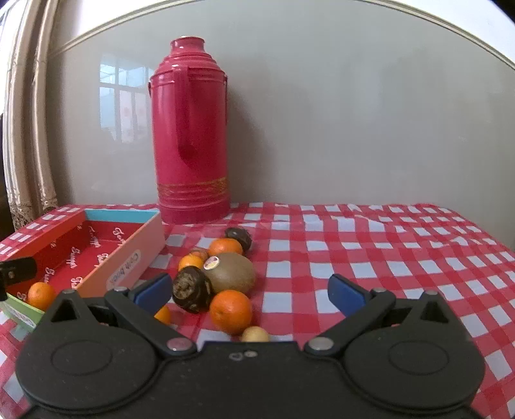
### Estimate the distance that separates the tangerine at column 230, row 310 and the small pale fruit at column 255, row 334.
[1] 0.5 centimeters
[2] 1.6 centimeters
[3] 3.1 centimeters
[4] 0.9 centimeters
3

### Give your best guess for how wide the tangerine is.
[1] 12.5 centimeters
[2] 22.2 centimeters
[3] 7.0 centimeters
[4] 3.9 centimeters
4

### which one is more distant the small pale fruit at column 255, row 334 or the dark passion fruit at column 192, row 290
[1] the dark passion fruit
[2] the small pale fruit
1

